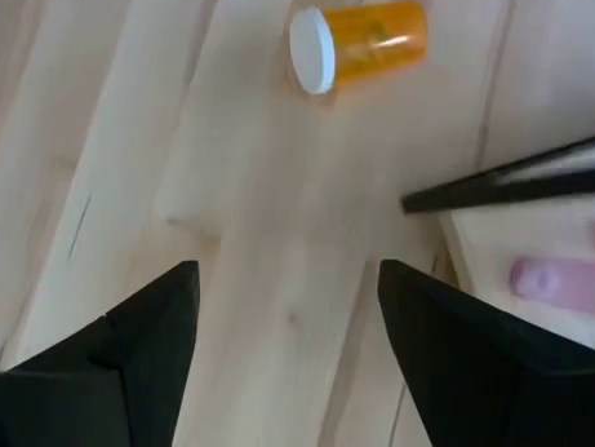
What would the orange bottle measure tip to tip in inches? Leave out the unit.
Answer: 3.0
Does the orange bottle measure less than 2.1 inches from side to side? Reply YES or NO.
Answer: YES.
